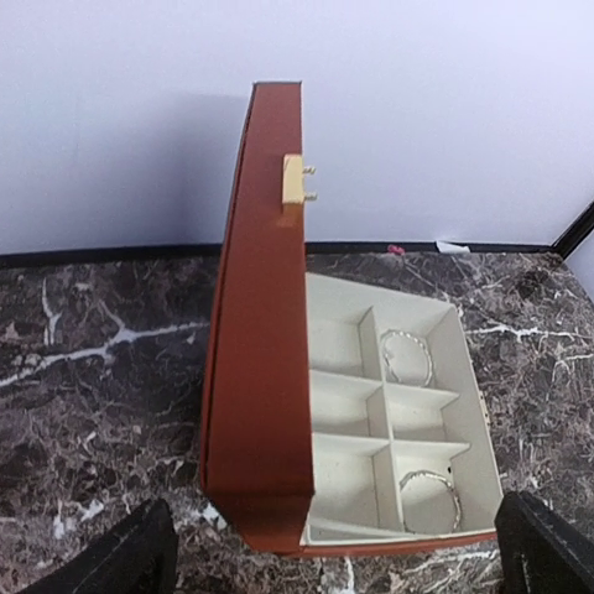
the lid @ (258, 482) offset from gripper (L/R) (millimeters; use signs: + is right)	-19
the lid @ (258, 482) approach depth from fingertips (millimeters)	6
